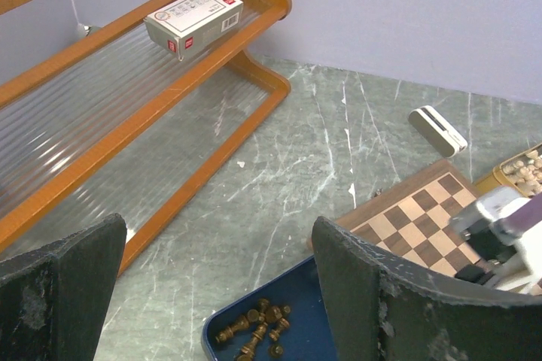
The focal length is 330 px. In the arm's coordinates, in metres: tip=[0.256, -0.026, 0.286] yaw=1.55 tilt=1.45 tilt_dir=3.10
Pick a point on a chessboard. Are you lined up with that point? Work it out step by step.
Chessboard: pixel (401, 221)
Going straight down, the gripper lands at: (195, 322)
Error right in the image ~ 0.282 m
Error up in the image ~ 0.136 m
Image right, in the arm's axes = (cos(yaw), sin(yaw)) = (cos(1.55), sin(1.55)) = (0.021, 1.000)
Image up, in the arm's axes = (-sin(yaw), cos(yaw)) = (-1.000, 0.021)
Move = error right * image right + error up * image up = 0.282 * (0.021, 1.000) + 0.136 * (-1.000, 0.021) = (-0.130, 0.285) m
Goal = tip + move = (0.256, -0.026) + (-0.130, 0.285) = (0.126, 0.259) m
Distance to move = sqrt((-0.130)**2 + 0.285**2) = 0.313 m
Lined up (within 0.02 m)? 0.313 >= 0.02, so no
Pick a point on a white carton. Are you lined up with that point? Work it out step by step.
White carton: pixel (190, 22)
Going straight down, the gripper lands at: (195, 322)
Error right in the image ~ -0.032 m
Error up in the image ~ 0.285 m
Image right, in the arm's axes = (cos(yaw), sin(yaw)) = (cos(1.55), sin(1.55)) = (0.021, 1.000)
Image up, in the arm's axes = (-sin(yaw), cos(yaw)) = (-1.000, 0.021)
Move = error right * image right + error up * image up = -0.032 * (0.021, 1.000) + 0.285 * (-1.000, 0.021) = (-0.286, -0.026) m
Goal = tip + move = (0.256, -0.026) + (-0.286, -0.026) = (-0.030, -0.052) m
Distance to move = sqrt((-0.286)**2 + (-0.026)**2) = 0.287 m
Lined up (within 0.02 m)? 0.287 >= 0.02, so no
